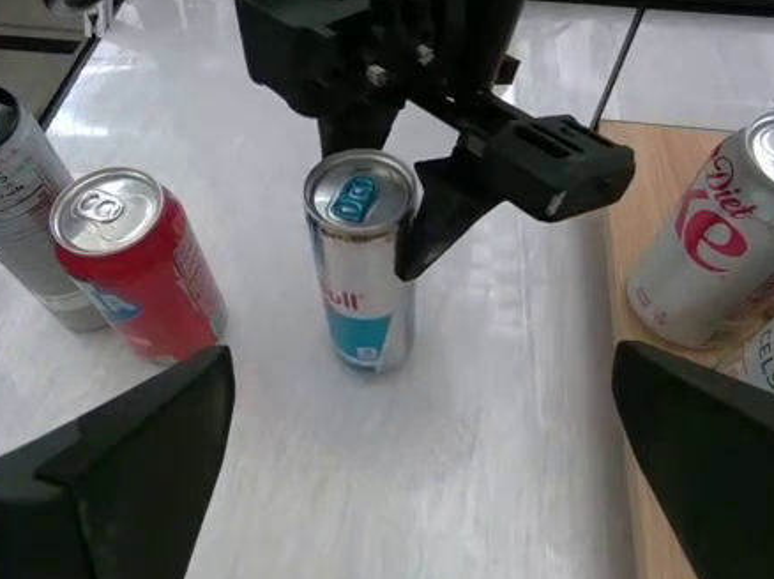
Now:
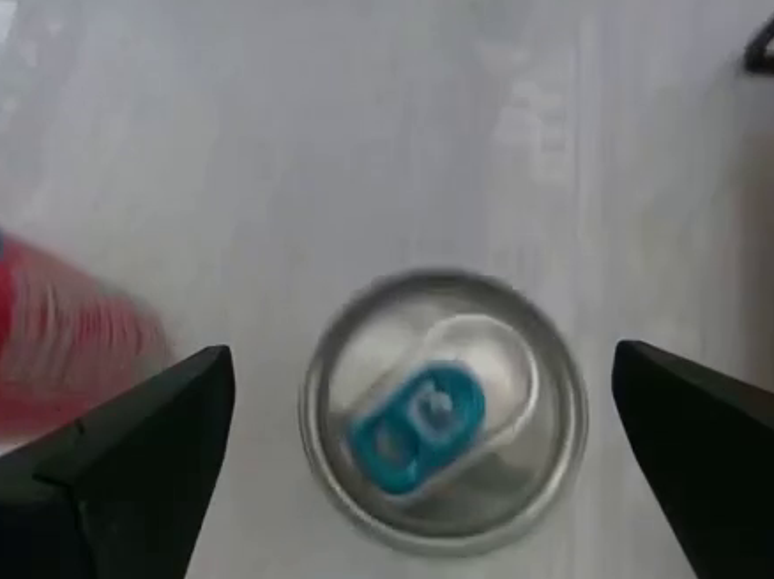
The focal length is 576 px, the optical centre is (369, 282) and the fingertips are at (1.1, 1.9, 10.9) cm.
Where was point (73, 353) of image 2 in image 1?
[195, 273]
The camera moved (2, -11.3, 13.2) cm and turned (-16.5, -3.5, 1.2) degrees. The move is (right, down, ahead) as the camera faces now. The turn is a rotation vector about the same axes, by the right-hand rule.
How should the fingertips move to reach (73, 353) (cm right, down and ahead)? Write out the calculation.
Match in image 1: (195, 273)
Lens distortion: small
Corrected for the turn = (195, 273) rotated by (16.5, 3.5, -1.2) degrees = (224, 107)
Shift in y = 107 - 353 = -246 px
Pixels from centre = 107 - 282 = -175 px
Depth = (focal length * move down - pixels from centre * move ahead) / shift = (576 * (-11.3) - (-175) * 13.2) / (-246) = (-6508.8 - (-2310)) / (-246) = -4198.8 / (-246) = 17.1 cm
Right of the camera = (x - centre x) * depth / focal length = (73 - 369) * 17.1 / 576 = -8.8 cm
Down from the camera = (y - centre y) * depth / focal length = (353 - 282) * 17.1 / 576 = 2.1 cm
Offset = (right, down, depth) - fingertips = (-8.8, 2.1, 17.1) - (1.1, 1.9, 10.9) = (-9.9, 0.2, 6.2) cm
Would closing now pinch that exact spot? no
